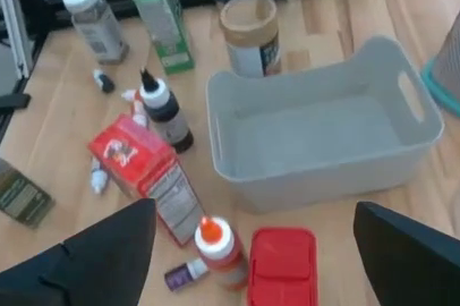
[request] Suppose the image is mirrored across its vertical midline. Is the red cereal box at <137, 159> then right or left of centre?
[A] right
[B] left
[reply] [A]
[request] To protect a centred gripper from the red cereal box at <137, 159>, on which side should a bumper pad go, left or right?
[A] right
[B] left
[reply] [B]
